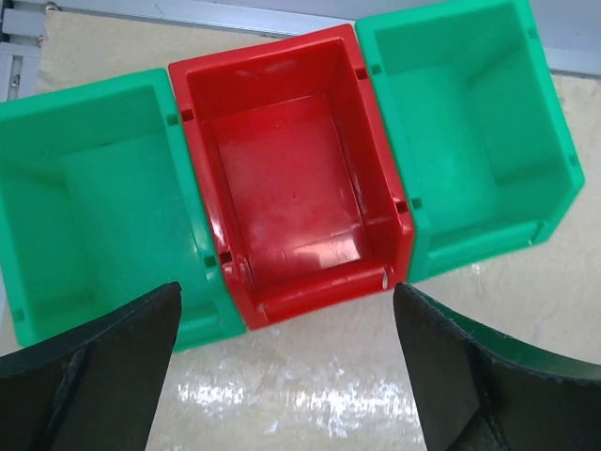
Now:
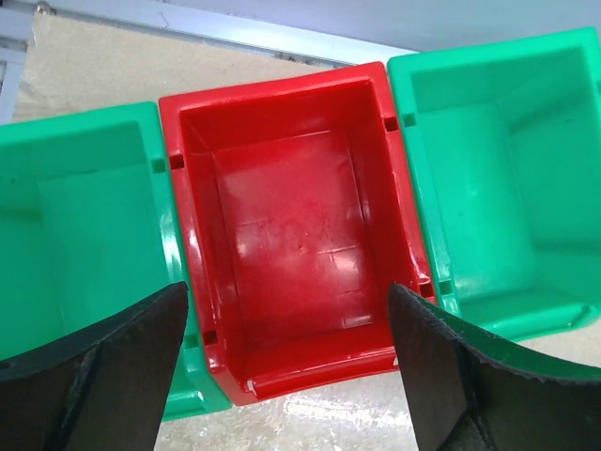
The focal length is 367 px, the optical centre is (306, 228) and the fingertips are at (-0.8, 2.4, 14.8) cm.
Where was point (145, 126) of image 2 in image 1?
[158, 88]
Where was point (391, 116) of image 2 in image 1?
[360, 67]
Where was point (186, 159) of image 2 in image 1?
[195, 114]
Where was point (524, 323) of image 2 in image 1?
[490, 240]
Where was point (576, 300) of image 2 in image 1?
[532, 218]
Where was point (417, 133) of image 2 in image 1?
[384, 82]
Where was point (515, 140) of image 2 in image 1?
[472, 94]
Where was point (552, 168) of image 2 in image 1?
[503, 110]
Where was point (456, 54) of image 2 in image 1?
[411, 14]
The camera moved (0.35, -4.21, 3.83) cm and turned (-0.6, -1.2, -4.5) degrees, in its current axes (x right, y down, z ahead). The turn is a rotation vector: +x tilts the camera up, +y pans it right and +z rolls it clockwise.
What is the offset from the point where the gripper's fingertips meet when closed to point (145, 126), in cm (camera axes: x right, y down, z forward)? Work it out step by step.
Match in image 1: (158, 88)
Lens distortion: small
Corrected for the turn = (158, 88) rotated by (0.6, 1.2, 4.5) degrees = (178, 74)
Disparity in y = 74 − 126 = -52 px
Pixels from centre = 74 − 228 = -154 px
Depth = (focal length × move down − pixels from centre × move ahead) ÷ disparity = (367 × (-4.21) − (-154) × 3.83) ÷ (-52) = (-1545.07 − (-589.82)) ÷ (-52) = -955.25 ÷ (-52) = 18.4 cm
Right of the camera = (x − centre x) × depth ÷ focal length = (145 − 306) × 18.4 ÷ 367 = -8.1 cm
Down from the camera = (y − centre y) × depth ÷ focal length = (126 − 228) × 18.4 ÷ 367 = -5.1 cm
From the fingertips = (right, down, depth) − fingertips = (-8.1, -5.1, 18.4) − (-0.8, 2.4, 14.8) = (-7.3, -7.5, 3.6) cm
Would closing now pinch that exact spot? no
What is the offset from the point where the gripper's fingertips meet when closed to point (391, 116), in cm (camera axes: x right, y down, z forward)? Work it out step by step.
Match in image 1: (360, 67)
Lens distortion: small
Corrected for the turn = (360, 67) rotated by (0.6, 1.2, 4.5) degrees = (381, 67)
Disparity in y = 67 − 116 = -49 px
Pixels from centre = 67 − 228 = -161 px
Depth = (focal length × move down − pixels from centre × move ahead) ÷ disparity = (367 × (-4.21) − (-161) × 3.83) ÷ (-49) = (-1545.07 − (-616.63)) ÷ (-49) = -928.44 ÷ (-49) = 18.9 cm
Right of the camera = (x − centre x) × depth ÷ focal length = (391 − 306) × 18.9 ÷ 367 = 4.4 cm
Down from the camera = (y − centre y) × depth ÷ focal length = (116 − 228) × 18.9 ÷ 367 = -5.8 cm
From the fingertips = (right, down, depth) − fingertips = (4.4, -5.8, 18.9) − (-0.8, 2.4, 14.8) = (5.2, -8.2, 4.1) cm
Would closing now pinch that exact spot? no
